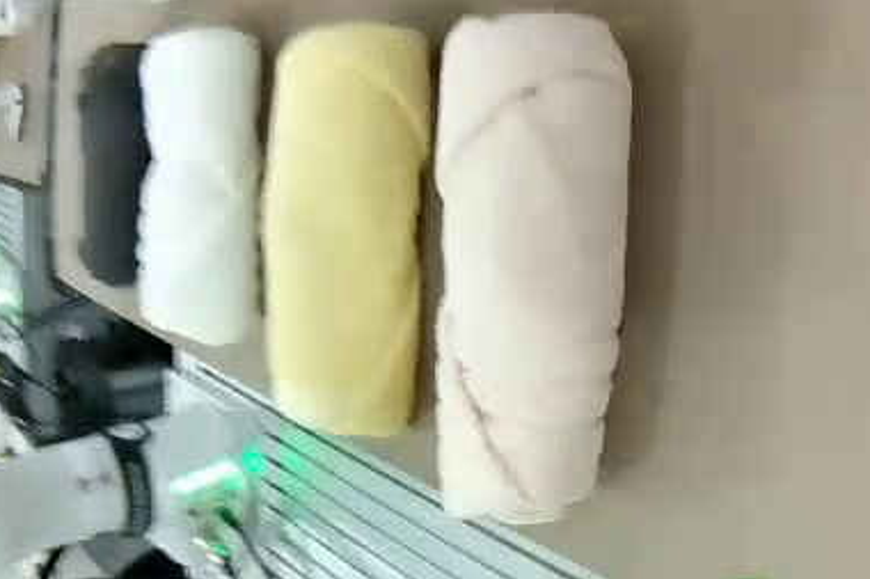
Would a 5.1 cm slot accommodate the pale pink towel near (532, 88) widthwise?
No
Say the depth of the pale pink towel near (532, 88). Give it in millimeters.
Approx. 293 mm
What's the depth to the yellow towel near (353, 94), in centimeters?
Approx. 38.1 cm
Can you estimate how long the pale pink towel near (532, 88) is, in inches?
Approx. 8.1 in
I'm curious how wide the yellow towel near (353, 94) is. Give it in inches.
Approx. 3.1 in
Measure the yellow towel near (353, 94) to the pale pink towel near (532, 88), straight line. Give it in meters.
Approx. 0.125 m
